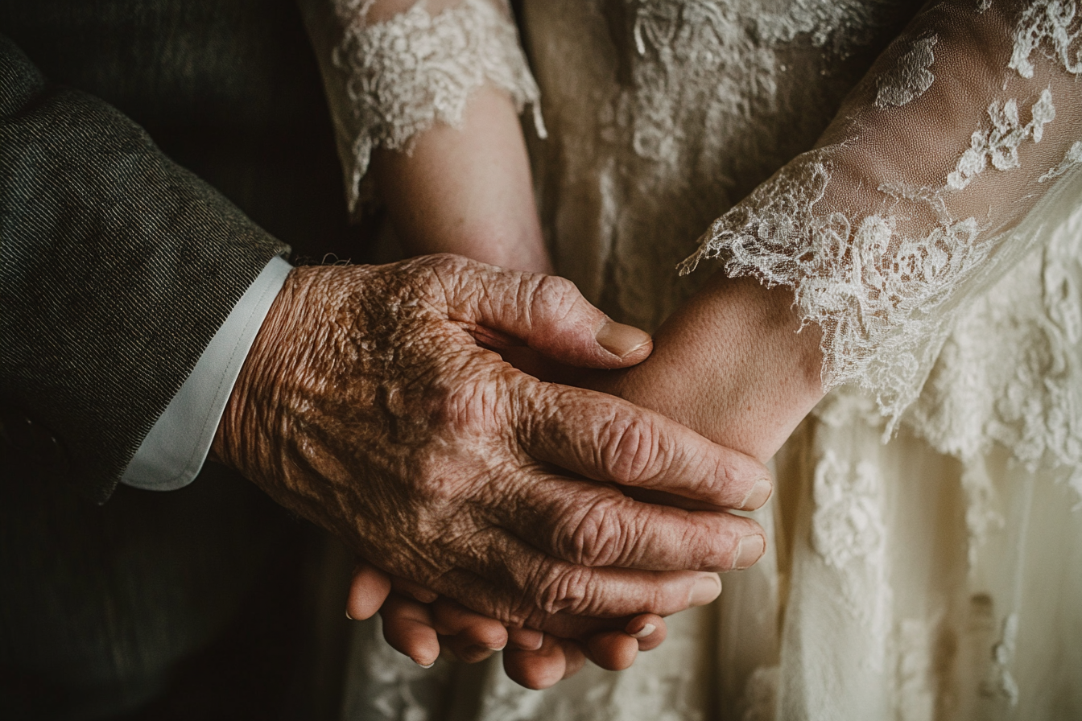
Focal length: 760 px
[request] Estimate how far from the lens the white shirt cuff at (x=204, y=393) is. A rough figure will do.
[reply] around 26 cm
